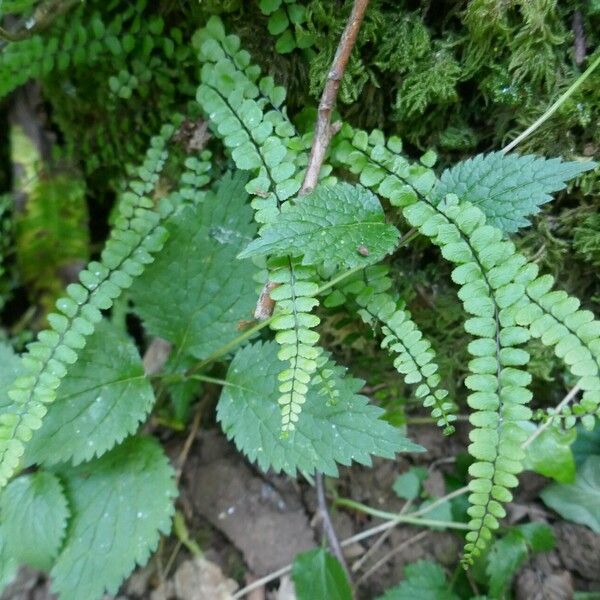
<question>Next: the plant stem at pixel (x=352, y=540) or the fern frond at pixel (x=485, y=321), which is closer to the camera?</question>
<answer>The fern frond.</answer>
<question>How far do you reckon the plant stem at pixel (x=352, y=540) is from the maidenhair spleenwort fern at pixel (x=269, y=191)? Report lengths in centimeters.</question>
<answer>12 centimeters.</answer>
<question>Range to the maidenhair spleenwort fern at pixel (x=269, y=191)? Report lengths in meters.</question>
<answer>0.24 meters.</answer>
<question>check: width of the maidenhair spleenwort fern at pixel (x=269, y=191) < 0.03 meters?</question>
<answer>Yes.</answer>
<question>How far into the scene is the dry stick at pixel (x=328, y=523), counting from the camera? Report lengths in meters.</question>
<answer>0.30 meters.</answer>
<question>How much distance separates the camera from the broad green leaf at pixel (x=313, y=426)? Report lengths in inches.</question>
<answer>10 inches.</answer>
